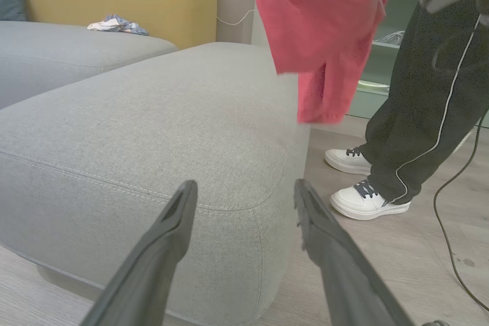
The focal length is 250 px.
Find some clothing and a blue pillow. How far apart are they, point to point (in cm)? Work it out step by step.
Clothing: at (433, 107), depth ~ 57.4 cm
Blue pillow: at (2, 9), depth ~ 117.6 cm
Difference across the image ~ 182.2 cm
Depth difference = 117.6 - 57.4 = 60.2 cm
Distance = sqrt(difference across the image**2 + depth difference**2) = sqrt(182.2**2 + 60.2**2) = 191.9 cm
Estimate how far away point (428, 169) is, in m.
0.669
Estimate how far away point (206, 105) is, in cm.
45.0
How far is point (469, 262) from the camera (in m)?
0.668
